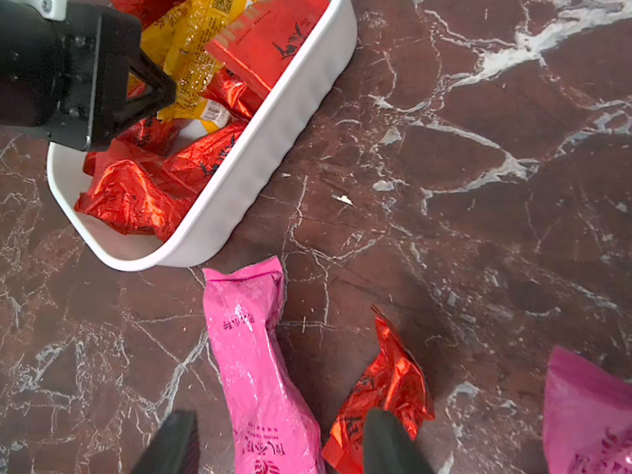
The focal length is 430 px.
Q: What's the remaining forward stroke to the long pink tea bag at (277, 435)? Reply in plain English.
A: The forward offset of the long pink tea bag at (277, 435) from the gripper's fingertips along the gripper's axis is 3.4 in.
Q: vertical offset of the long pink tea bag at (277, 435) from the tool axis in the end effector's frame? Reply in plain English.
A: The gripper's vertical error to the long pink tea bag at (277, 435), expressed in its own frame, is 4.8 in down.
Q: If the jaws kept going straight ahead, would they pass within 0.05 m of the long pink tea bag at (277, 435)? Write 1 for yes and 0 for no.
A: 0
